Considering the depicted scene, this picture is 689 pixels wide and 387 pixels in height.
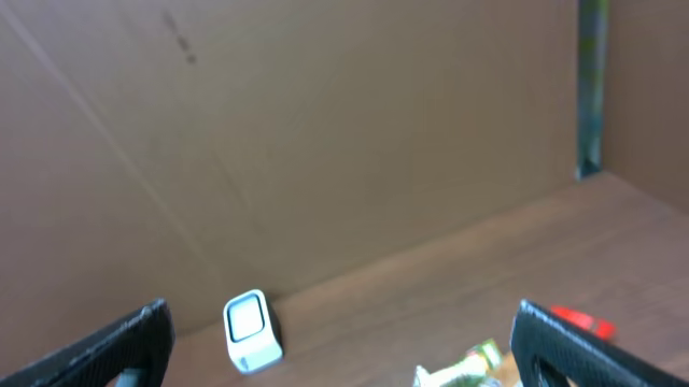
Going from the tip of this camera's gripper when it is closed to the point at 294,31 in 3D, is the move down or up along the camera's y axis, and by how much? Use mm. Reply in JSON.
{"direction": "up", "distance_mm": 286}

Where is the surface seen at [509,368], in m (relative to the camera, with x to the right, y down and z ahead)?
(0.218, 0.229, 0.448)

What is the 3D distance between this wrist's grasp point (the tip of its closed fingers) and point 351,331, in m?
0.613

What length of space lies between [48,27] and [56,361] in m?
0.629

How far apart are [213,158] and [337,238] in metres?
0.302

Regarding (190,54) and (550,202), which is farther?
(550,202)

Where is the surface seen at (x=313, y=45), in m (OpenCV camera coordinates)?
(-0.044, -0.235, 0.559)

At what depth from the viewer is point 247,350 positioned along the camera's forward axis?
644 mm

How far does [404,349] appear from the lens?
0.594m

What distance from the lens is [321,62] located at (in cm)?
57.4

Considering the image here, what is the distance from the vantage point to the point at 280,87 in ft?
1.916

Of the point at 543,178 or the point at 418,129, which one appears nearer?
the point at 418,129

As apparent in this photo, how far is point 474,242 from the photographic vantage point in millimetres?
730

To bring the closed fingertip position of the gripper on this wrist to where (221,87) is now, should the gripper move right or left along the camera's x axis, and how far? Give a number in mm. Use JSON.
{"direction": "left", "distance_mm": 197}

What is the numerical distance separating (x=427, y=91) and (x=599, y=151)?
426 mm

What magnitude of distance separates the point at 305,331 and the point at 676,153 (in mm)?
734

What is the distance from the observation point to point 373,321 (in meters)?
0.663

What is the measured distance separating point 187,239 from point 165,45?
14.40 inches

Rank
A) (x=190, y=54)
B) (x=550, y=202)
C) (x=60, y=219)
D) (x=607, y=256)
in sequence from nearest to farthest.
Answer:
(x=190, y=54), (x=607, y=256), (x=60, y=219), (x=550, y=202)

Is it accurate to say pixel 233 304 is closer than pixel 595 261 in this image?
No

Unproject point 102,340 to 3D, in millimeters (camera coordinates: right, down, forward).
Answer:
(-48, 30, 70)

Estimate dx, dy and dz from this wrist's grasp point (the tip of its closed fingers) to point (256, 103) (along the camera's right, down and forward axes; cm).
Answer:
(-14.3, -18.4, 49.7)

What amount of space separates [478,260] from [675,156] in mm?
368

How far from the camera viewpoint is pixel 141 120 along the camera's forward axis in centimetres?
57.7

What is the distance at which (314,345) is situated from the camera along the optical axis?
0.668 metres

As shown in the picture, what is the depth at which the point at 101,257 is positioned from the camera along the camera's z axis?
0.695m

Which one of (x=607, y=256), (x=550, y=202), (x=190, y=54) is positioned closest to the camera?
(x=190, y=54)
